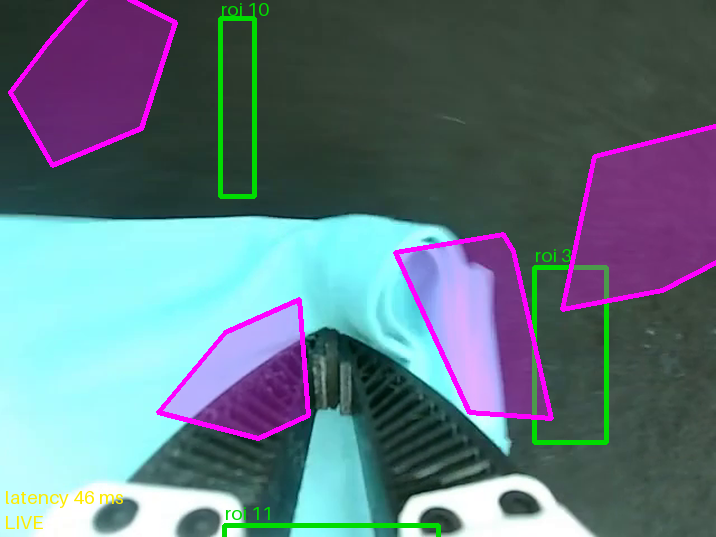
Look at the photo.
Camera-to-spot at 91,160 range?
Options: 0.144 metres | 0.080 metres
0.144 metres
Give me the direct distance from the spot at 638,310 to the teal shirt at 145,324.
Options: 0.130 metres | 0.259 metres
0.130 metres
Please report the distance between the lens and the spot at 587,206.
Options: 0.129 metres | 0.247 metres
0.129 metres
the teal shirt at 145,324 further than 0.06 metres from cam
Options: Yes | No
Yes
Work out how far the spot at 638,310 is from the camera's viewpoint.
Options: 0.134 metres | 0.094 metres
0.134 metres
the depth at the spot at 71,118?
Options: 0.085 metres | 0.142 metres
0.142 metres
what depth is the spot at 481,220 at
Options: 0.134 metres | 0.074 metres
0.134 metres
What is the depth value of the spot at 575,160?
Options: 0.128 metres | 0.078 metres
0.128 metres
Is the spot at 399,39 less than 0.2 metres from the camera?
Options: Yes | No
Yes
